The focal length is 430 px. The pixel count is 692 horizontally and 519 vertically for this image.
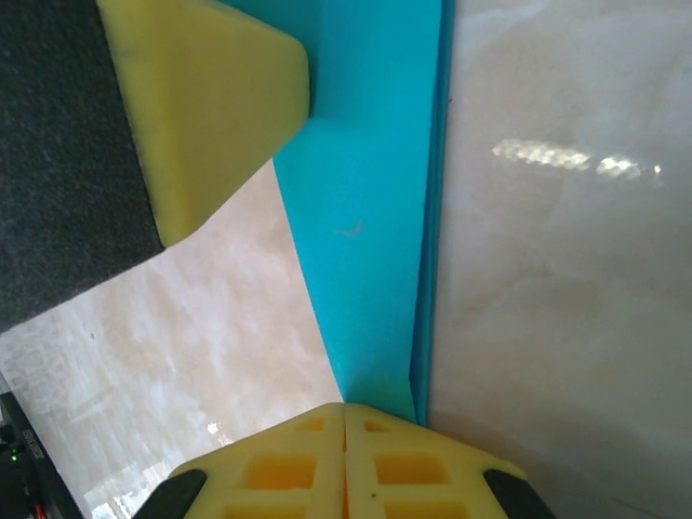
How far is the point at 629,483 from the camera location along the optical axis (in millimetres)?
57

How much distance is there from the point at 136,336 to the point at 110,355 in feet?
0.125

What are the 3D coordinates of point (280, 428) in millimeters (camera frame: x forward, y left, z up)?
(77, 12, -30)

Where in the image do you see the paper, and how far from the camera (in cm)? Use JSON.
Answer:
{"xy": [374, 216], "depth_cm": 7.5}

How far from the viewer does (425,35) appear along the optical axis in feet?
0.204

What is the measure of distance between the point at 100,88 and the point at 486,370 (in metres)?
0.064

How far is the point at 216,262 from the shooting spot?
116 millimetres

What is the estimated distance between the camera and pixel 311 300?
9.1cm

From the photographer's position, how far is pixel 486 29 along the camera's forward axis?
59 millimetres

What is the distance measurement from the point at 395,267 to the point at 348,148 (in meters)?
0.023

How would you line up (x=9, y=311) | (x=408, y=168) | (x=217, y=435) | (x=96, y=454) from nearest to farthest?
(x=9, y=311) → (x=408, y=168) → (x=217, y=435) → (x=96, y=454)

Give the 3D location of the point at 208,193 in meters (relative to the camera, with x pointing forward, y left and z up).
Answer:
(0.054, 0.017, 0.009)

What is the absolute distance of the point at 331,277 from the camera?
0.086 m

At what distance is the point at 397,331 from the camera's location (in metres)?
0.078

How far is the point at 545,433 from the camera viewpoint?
6.4 centimetres

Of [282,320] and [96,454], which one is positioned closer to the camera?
[282,320]

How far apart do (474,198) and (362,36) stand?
31mm

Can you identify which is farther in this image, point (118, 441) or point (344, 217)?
point (118, 441)
